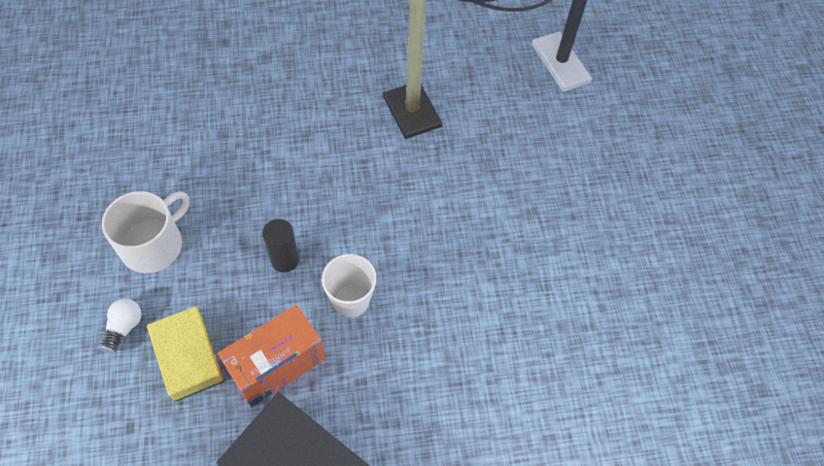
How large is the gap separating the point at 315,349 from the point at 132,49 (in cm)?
65.9

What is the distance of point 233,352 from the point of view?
0.947 meters

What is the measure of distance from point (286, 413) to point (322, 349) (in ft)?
0.328

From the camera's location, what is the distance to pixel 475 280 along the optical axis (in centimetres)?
109.1

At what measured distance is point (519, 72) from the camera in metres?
1.280

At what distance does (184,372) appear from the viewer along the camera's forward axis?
3.203 ft

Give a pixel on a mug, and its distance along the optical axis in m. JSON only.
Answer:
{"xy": [143, 225], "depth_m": 1.112}

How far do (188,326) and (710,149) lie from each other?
85.4 centimetres

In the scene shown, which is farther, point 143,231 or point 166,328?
point 143,231

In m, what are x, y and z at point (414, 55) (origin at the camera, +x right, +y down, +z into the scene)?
(0.004, -0.260, 1.096)

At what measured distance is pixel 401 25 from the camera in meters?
1.322

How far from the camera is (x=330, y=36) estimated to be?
51.39 inches

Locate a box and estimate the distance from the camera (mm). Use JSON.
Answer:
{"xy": [273, 355], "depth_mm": 947}

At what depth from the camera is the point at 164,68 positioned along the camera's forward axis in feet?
4.133

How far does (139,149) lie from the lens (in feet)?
3.872

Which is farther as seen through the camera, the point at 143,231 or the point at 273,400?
the point at 143,231

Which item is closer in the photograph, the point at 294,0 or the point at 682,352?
the point at 682,352

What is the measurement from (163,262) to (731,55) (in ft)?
3.315

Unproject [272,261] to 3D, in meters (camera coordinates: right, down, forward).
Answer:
(-0.199, 0.041, 1.066)
